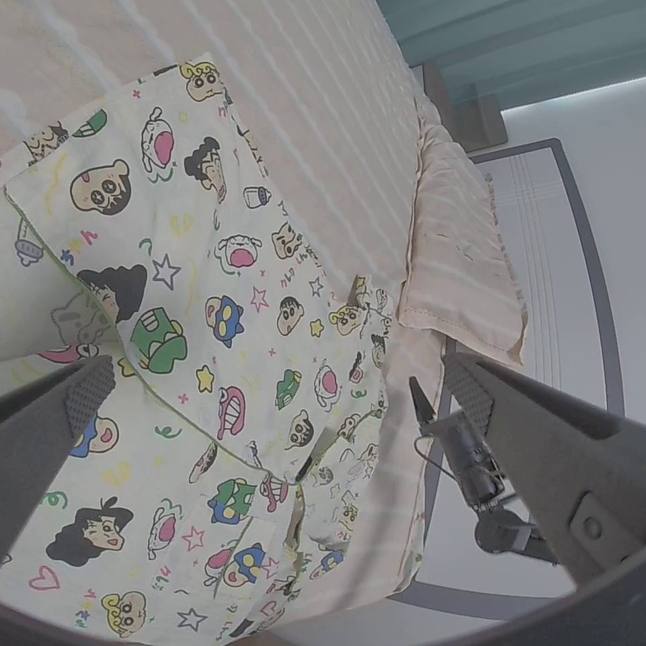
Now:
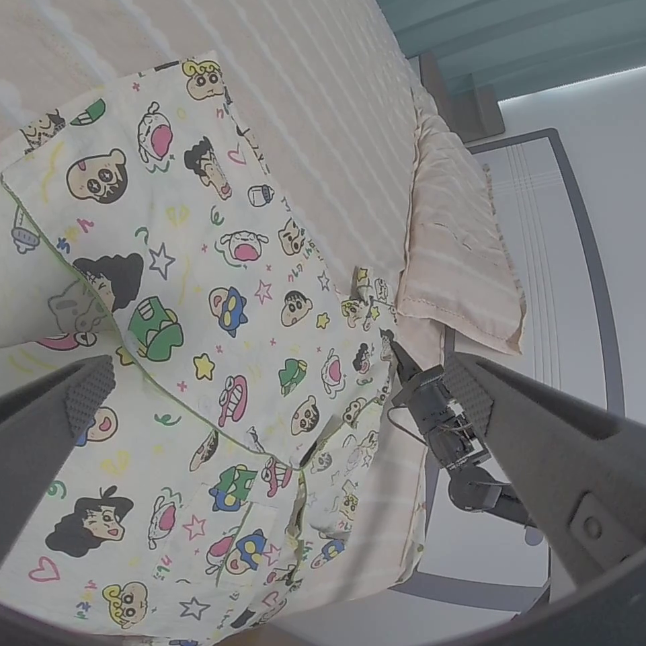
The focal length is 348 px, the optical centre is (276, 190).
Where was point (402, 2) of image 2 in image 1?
[406, 11]
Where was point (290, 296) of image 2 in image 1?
[284, 302]
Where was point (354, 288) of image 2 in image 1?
[352, 296]
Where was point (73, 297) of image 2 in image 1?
[76, 309]
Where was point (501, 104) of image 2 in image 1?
[504, 114]
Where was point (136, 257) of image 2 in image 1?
[140, 269]
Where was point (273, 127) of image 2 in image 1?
[277, 138]
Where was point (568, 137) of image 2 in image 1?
[570, 146]
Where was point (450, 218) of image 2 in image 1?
[452, 228]
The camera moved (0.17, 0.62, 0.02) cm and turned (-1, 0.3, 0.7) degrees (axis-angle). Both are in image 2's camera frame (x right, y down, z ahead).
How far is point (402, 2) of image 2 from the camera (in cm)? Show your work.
Match in image 1: (406, 11)
Lens distortion: too large to triangulate
Depth ≈ 127.2 cm
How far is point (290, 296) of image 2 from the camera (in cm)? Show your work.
Match in image 1: (284, 302)
Lens distortion: small
With the camera's turn undone = (284, 302) rotated by (1, -0.3, -0.7) degrees = (283, 295)
Parallax in x = 283 - 290 = -7 px, too small to triangulate
Depth ≈ 38.3 cm
